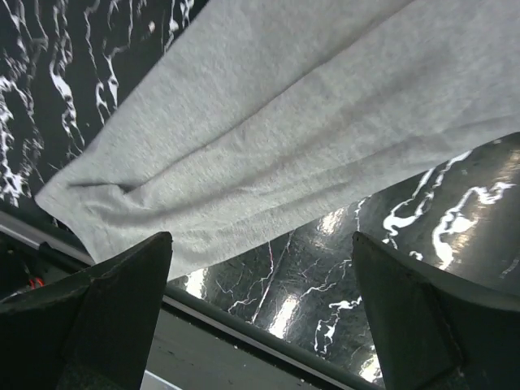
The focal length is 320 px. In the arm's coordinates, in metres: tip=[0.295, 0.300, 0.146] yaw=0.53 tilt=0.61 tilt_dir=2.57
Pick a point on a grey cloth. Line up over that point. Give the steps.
Grey cloth: pixel (286, 110)
Spot straight below the gripper: (307, 172)
Offset right in the picture ≈ -0.018 m
Offset up in the picture ≈ 0.050 m
Picture right, in the arm's axes = (cos(yaw), sin(yaw)) = (cos(0.53), sin(0.53)) = (0.863, 0.506)
Picture up, in the arm's axes = (-sin(yaw), cos(yaw)) = (-0.506, 0.863)
Move = offset right · picture right + offset up · picture up = -0.018 · (0.863, 0.506) + 0.050 · (-0.506, 0.863) = (-0.041, 0.034) m
Target = tip + move = (0.295, 0.300) + (-0.041, 0.034) = (0.254, 0.334) m
Length of the move = √((-0.041)² + 0.034²) = 0.053 m
Lined up already (within 0.02 m)? 0.053 ≥ 0.02, so no
